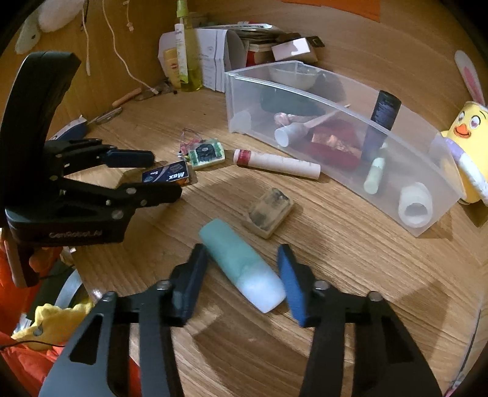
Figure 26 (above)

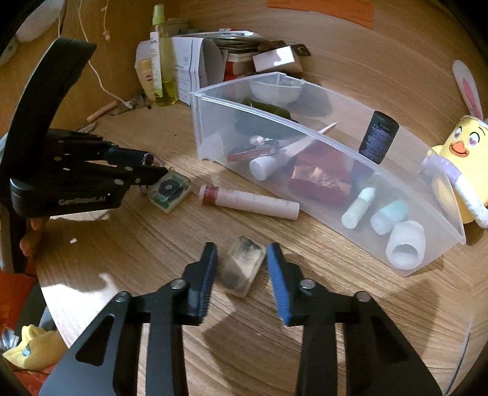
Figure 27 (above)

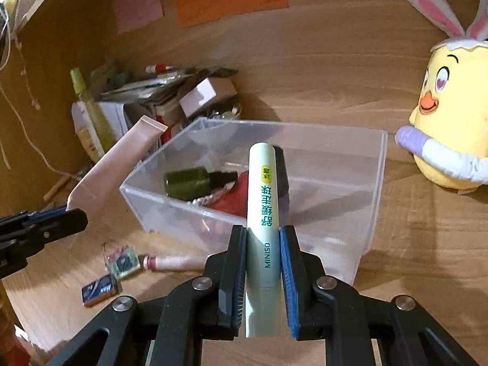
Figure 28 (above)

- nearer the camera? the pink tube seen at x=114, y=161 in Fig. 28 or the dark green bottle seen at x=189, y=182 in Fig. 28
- Going with the pink tube.
